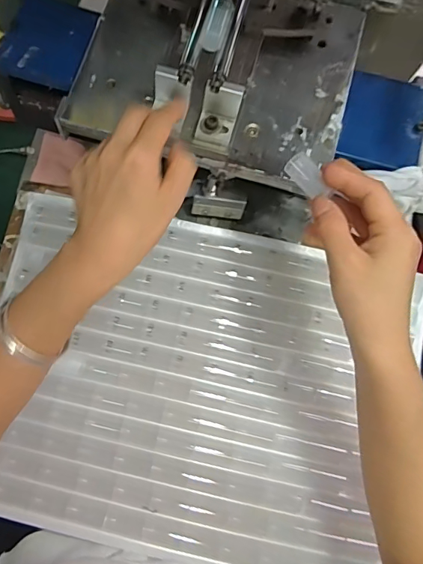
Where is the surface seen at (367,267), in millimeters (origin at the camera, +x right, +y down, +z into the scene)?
(97, -9, 294)

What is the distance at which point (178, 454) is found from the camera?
1.382 feet

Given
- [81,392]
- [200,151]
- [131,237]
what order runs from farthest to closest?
[81,392]
[200,151]
[131,237]

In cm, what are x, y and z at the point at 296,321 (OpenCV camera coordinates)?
(8.5, 4.4, 47.0)

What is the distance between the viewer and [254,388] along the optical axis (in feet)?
1.49

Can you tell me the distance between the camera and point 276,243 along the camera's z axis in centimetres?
48.8

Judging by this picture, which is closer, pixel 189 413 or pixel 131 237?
pixel 131 237

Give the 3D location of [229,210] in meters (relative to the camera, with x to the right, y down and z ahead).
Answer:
(0.014, -0.075, 0.469)

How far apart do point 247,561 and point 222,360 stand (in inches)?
7.46

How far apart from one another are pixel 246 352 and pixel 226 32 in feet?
0.97

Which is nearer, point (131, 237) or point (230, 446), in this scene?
point (131, 237)

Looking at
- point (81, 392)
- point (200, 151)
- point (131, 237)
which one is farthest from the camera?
point (81, 392)

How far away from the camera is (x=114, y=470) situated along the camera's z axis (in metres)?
0.41

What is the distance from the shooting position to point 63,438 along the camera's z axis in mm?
410

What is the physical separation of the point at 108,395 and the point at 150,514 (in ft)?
0.40

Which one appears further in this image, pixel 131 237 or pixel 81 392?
pixel 81 392

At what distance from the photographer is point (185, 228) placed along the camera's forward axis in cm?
47.9

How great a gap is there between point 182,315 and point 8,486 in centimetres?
24.5

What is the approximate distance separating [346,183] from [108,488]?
0.35 meters

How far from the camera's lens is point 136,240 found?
0.29 meters

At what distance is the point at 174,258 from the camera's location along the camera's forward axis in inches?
18.56

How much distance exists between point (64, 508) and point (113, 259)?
0.899 ft

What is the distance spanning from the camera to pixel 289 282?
1.564ft
